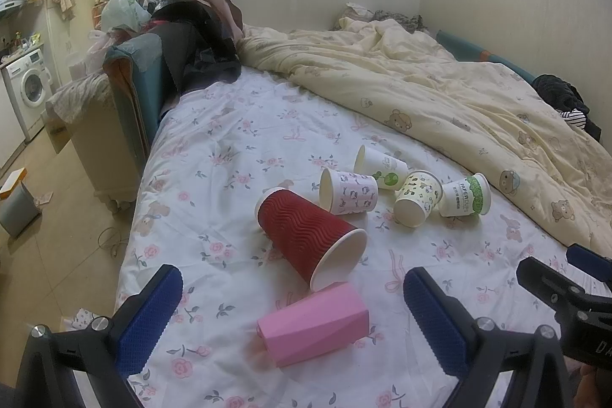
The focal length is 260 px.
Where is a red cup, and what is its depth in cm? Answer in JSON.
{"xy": [324, 247], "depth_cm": 24.4}
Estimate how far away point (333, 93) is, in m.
0.65
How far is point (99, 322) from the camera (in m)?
0.06
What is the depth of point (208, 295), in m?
0.27
